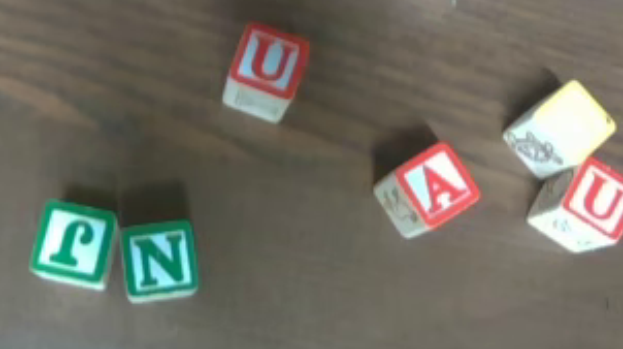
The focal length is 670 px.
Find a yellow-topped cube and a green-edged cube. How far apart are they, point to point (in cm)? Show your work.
Yellow-topped cube: at (566, 127), depth ≈ 30.3 cm
Green-edged cube: at (161, 277), depth ≈ 27.3 cm
Difference across the image ≈ 19.3 cm
Depth difference = 30.3 - 27.3 = 3.0 cm
Straight-line distance = sqrt(difference across the image^2 + depth difference^2) = sqrt(19.3^2 + 3.0^2) = 19.5 cm
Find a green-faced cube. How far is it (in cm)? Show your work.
Position in the image: (75, 236)
Opposite edges: (67, 281), (82, 206)
Apparent span = sqrt((82 - 67)^2 + (281 - 206)^2) = 76 px
Physical span ≈ 3.1 cm
Distance = focal length * physical span / apparent span = 670 * 3.1 / 76 = 27.3 cm
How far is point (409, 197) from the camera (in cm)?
29.1
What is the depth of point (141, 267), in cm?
27.4
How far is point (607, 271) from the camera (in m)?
0.323
